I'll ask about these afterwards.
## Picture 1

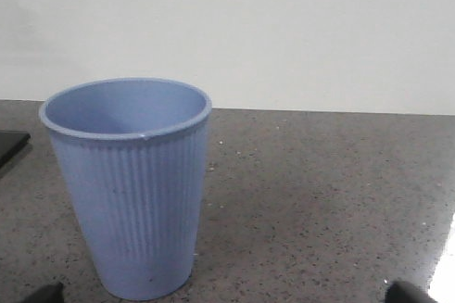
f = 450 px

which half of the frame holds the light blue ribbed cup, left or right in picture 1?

Left

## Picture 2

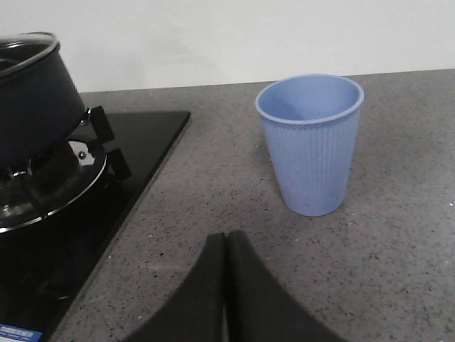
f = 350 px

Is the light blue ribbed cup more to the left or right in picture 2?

Right

